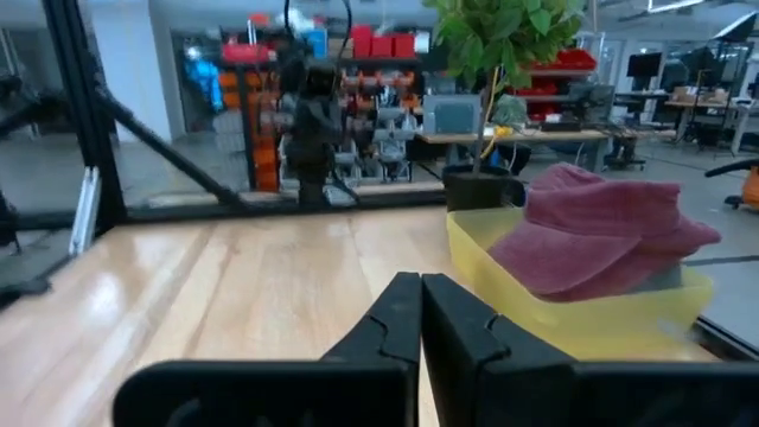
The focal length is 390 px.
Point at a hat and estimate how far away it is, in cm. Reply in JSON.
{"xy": [605, 231], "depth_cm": 38.5}
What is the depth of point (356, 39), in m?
2.253
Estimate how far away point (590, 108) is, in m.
3.200
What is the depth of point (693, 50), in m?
4.454
